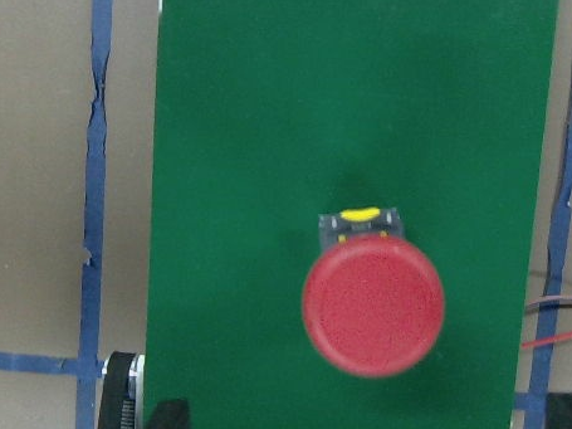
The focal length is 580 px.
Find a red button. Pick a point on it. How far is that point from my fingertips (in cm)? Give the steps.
Where the fingertips would meet: at (364, 413), depth ≈ 16.0 cm
Red button: at (372, 302), depth ≈ 17.1 cm
Ahead = object depth − fingertip depth = 17.1 − 16.0 = 1.1 cm
Right of the fingertips ≈ 0.3 cm
Down from the fingertips ≈ -2.9 cm
Total distance = √(ahead² + right² + down²) = √(1.1² + 0.3² + (-2.9)²) = 3.1 cm
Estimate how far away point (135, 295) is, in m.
0.301
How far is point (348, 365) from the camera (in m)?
0.172
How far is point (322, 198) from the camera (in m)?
0.223
